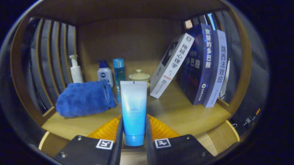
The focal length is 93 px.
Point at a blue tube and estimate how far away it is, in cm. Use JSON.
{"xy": [133, 111], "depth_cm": 12.3}
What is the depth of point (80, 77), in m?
0.331
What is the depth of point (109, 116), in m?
0.210
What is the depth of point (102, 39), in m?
0.363
